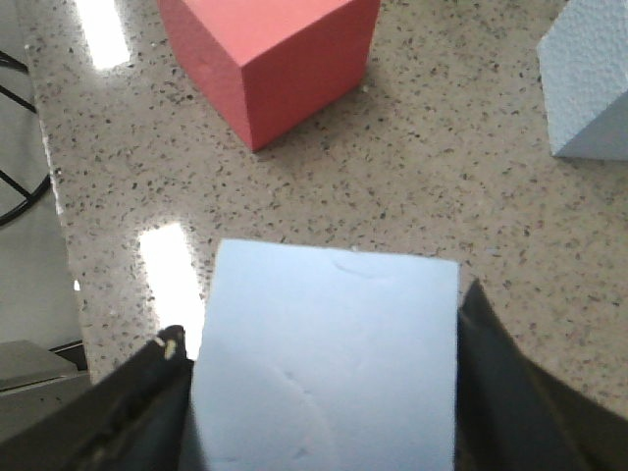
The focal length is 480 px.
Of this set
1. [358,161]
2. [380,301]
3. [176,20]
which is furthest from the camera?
[358,161]

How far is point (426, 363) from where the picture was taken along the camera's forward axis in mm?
94

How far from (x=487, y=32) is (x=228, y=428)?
21.7 cm

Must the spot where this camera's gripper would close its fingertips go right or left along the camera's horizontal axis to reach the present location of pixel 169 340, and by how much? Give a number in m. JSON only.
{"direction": "left", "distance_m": 0.034}

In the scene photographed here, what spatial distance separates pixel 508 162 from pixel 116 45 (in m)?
0.182

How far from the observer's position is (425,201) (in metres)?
0.201

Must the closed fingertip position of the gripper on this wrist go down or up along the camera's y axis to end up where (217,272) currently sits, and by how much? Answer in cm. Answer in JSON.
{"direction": "up", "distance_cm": 2.2}

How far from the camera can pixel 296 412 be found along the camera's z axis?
0.091 metres

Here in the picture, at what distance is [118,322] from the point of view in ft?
0.586

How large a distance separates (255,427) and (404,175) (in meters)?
0.138

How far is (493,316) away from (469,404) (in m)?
0.020

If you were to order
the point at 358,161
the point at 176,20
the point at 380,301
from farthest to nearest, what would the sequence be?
the point at 358,161 → the point at 176,20 → the point at 380,301

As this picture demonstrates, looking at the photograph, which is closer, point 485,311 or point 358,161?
point 485,311

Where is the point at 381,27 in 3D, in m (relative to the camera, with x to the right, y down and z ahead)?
(0.033, -0.093, 0.231)

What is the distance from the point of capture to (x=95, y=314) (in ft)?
0.588

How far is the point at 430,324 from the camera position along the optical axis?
0.318 feet

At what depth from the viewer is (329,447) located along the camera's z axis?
0.293 ft

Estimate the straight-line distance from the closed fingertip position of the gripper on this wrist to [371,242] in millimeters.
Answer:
84

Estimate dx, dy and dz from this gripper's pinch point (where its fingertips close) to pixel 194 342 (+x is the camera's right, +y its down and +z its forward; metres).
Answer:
(-0.046, 0.012, 0.061)

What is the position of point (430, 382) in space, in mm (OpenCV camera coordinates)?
(23, 30, 93)

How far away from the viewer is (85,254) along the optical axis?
187 mm

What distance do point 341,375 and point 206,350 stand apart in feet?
0.089

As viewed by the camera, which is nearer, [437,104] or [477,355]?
[477,355]

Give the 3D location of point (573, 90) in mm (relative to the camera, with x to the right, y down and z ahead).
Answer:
(107, -54, 198)

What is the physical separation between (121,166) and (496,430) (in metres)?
0.168

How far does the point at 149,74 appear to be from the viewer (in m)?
0.216

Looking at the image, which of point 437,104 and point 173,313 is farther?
point 437,104
